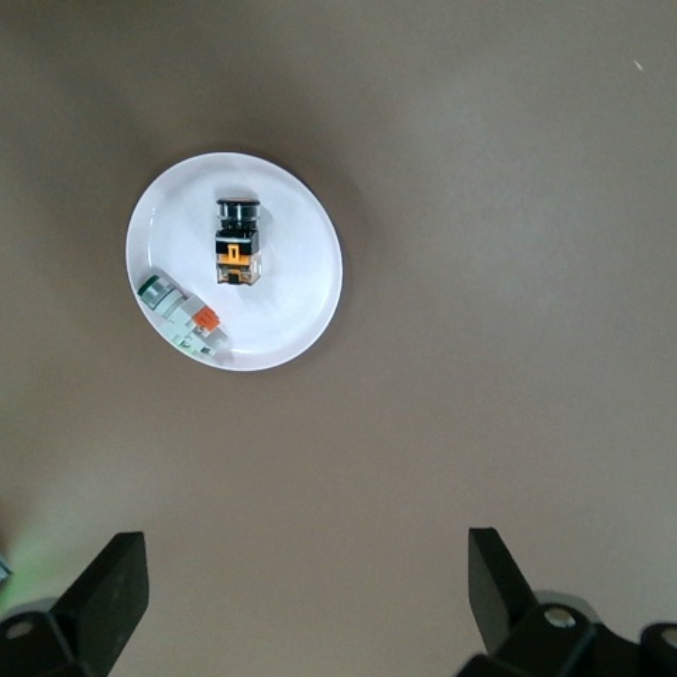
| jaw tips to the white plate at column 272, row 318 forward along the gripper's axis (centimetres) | 31.8 |
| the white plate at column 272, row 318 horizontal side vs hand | left |
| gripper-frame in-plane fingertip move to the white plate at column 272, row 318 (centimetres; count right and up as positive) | (-4.7, 4.3) |
